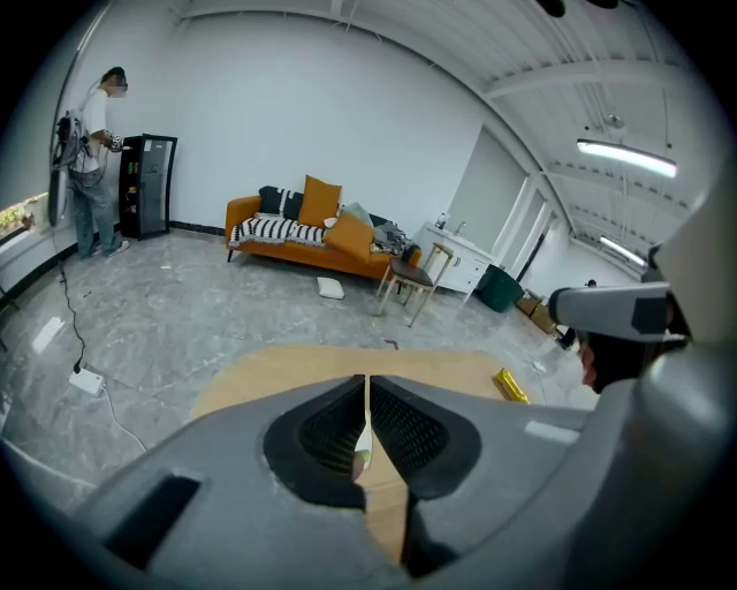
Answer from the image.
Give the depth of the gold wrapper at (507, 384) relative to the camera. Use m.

0.44

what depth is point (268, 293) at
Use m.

1.17

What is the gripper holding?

Nothing; its jaws look closed and empty.

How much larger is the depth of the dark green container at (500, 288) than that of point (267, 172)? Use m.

1.06

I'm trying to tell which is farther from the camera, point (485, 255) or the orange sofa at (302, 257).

point (485, 255)

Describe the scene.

A gripper is over a light brown surface in a large room with white walls and a grey, marble-look floor. Furniture along the walls includes a couch with cushions, a chair, a white cabinet and a dark cabinet. A person wearing a white top and jeans stands at the left.

